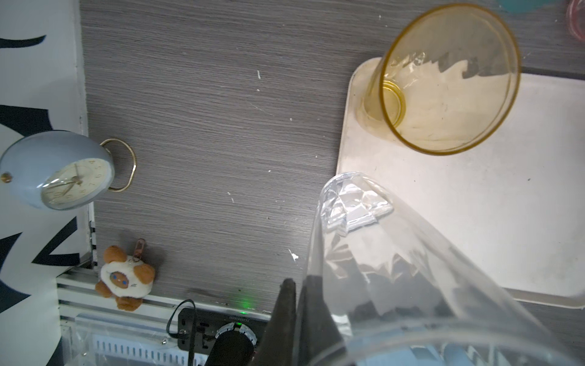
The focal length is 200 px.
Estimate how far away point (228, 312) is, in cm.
33.3
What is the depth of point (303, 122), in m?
0.273
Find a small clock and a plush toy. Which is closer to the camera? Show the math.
Small clock: at (56, 171), depth ~ 21.7 cm
Plush toy: at (127, 278), depth ~ 29.4 cm
Depths: 21.7 < 29.4
Closer to the camera: small clock
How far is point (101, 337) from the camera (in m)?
0.354
